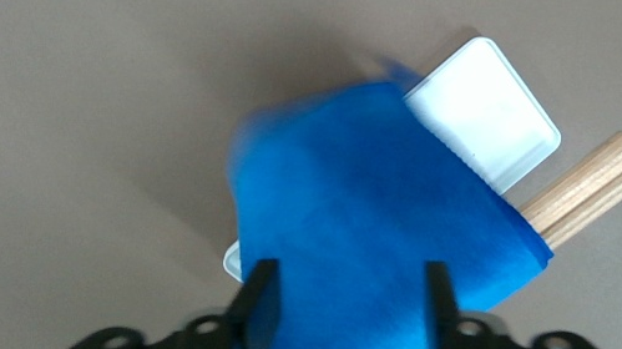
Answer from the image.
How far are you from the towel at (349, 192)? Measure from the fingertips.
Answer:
5.5 cm
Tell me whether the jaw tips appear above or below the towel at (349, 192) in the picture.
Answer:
below
